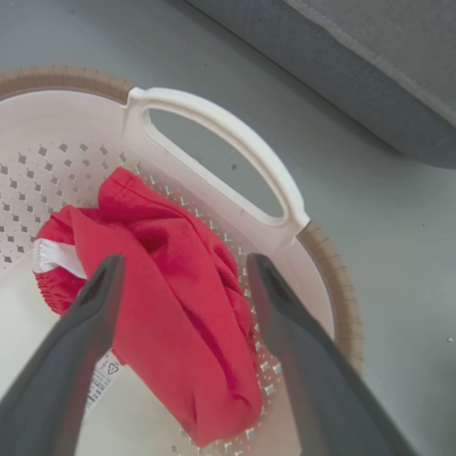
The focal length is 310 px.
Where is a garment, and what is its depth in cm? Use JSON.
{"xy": [183, 334], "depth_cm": 13.1}
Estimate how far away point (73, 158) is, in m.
0.201
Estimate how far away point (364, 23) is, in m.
0.257
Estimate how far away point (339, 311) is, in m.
0.149
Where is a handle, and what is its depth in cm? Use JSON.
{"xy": [177, 102], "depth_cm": 15.5}
